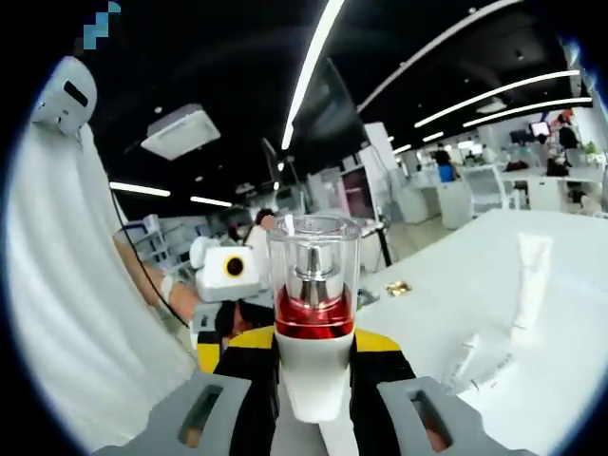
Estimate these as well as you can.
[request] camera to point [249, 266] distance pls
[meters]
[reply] 0.23 meters
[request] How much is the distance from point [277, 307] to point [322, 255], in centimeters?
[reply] 3 centimeters
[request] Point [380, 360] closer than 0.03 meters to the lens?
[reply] no
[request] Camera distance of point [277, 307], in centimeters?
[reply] 9 centimeters
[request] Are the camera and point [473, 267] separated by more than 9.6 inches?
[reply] yes
